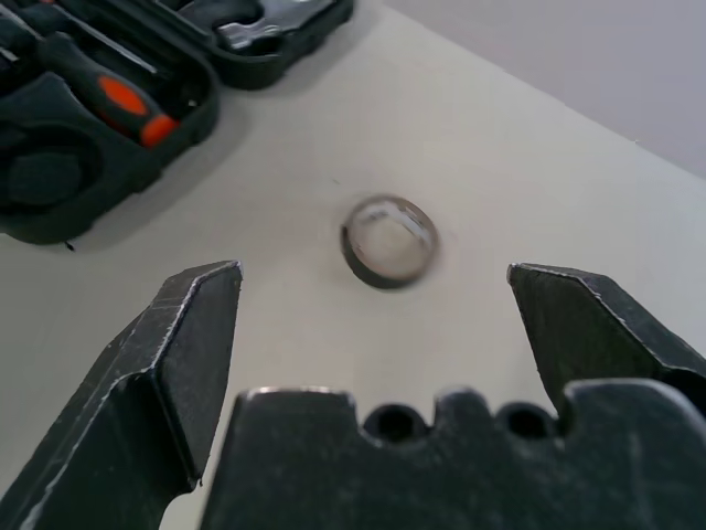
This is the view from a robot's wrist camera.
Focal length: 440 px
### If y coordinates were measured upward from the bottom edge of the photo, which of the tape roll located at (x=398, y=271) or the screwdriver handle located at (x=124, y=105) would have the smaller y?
the tape roll

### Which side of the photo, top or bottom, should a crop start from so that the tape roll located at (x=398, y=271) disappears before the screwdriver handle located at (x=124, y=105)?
bottom

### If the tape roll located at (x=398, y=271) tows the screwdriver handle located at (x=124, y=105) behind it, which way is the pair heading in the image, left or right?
right

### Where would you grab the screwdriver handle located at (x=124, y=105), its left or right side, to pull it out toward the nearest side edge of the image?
left

